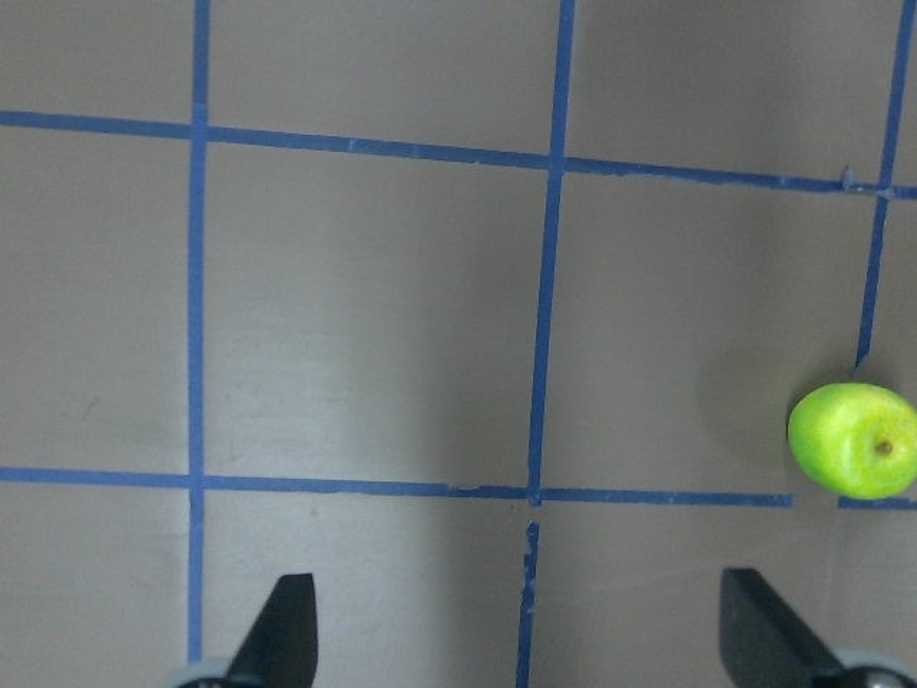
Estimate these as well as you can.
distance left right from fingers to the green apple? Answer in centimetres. The off-center distance of the green apple from the gripper centerline is 25.1 centimeters to the right.
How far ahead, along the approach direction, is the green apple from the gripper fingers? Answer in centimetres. In the pointing direction, the distance still to close between the jaws and the green apple is 29.2 centimeters.
